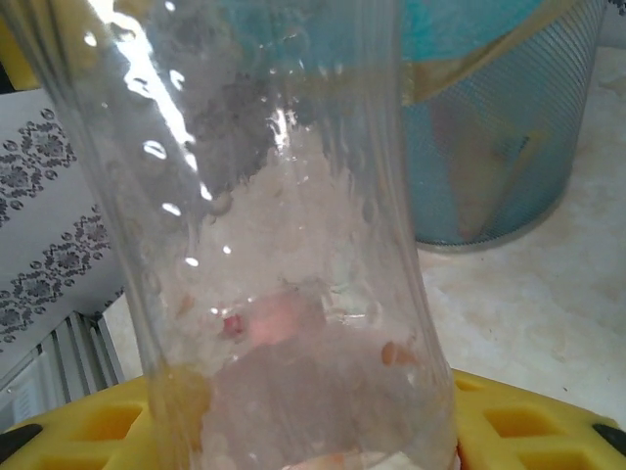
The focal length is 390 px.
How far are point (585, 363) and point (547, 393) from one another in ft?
0.122

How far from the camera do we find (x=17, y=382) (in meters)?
0.584

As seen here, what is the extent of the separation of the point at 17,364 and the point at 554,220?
0.771 meters

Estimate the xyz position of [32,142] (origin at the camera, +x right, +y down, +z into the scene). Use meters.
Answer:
(-0.362, -0.125, 0.491)

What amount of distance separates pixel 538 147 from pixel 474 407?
0.289m

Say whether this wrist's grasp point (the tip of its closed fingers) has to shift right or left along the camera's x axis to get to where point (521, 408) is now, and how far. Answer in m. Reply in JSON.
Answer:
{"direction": "right", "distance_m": 0.038}

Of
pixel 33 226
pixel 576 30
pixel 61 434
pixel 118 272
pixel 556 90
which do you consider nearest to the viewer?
pixel 61 434

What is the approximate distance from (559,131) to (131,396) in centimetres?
33.4

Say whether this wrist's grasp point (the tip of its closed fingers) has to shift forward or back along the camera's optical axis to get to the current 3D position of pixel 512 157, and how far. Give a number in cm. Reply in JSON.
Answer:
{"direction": "forward", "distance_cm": 20.1}

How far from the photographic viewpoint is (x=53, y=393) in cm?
53.5

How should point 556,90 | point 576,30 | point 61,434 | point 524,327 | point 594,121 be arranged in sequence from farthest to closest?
1. point 594,121
2. point 524,327
3. point 556,90
4. point 576,30
5. point 61,434

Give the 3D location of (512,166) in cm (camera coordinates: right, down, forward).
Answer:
(15.7, -5.7, 30.2)

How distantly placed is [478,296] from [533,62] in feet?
0.678

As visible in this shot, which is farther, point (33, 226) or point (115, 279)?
point (115, 279)

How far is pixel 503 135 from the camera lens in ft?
0.906

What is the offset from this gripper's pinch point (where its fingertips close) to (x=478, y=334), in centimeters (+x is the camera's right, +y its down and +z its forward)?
(14.6, 4.9, 24.7)

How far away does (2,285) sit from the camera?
0.545 metres

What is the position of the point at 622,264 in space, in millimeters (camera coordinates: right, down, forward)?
(261, 22, 321)

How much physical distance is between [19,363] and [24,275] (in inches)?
6.21

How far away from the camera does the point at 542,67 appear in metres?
0.235

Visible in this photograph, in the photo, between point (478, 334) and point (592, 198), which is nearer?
point (478, 334)

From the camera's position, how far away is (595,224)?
1.142ft

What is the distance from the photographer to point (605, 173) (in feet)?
1.215

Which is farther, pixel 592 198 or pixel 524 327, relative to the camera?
pixel 592 198

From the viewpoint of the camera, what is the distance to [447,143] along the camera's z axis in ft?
0.913

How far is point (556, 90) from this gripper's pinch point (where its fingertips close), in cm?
26.7

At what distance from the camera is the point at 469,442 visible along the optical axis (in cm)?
6.7
